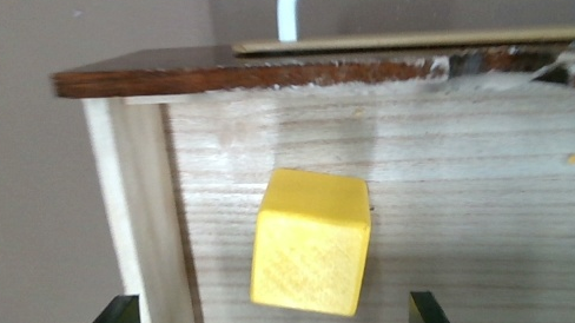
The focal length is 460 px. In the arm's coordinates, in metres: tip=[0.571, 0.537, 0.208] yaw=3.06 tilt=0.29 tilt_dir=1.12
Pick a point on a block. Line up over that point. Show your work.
Block: pixel (310, 243)
Spot straight below the gripper: (291, 229)
Offset right in the image ≈ 0.009 m
Offset up in the image ≈ -0.007 m
Image right, in the arm's axes = (cos(yaw), sin(yaw)) = (cos(3.06), sin(3.06)) = (-0.997, 0.082)
Image up, in the arm's axes = (-sin(yaw), cos(yaw)) = (-0.082, -0.997)
Move = offset right × image right + offset up × image up = 0.009 × (-0.997, 0.082) + (-0.007) × (-0.082, -0.997) = (-0.008, 0.008) m
New position = tip + move = (0.571, 0.537) + (-0.008, 0.008) = (0.563, 0.545) m
Length of the move = √((-0.008)² + 0.008²) = 0.011 m
Lined up before moving (within 0.02 m)? 0.011 < 0.02, so yes
